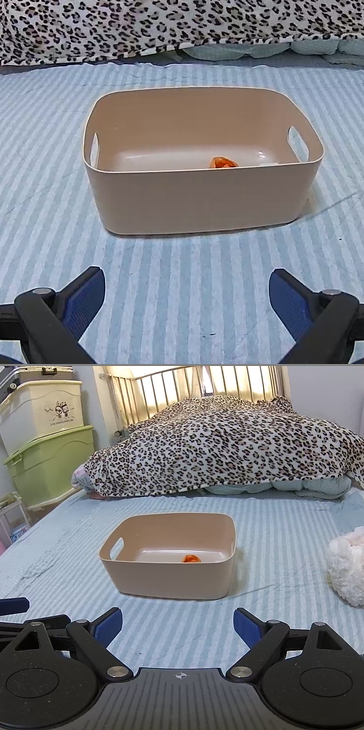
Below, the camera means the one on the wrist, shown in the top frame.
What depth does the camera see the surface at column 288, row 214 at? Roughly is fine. 44 centimetres.
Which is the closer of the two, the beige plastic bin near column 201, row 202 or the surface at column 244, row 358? The surface at column 244, row 358.
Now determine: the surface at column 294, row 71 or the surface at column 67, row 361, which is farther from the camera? The surface at column 294, row 71.
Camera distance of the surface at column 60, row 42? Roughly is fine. 84 centimetres.
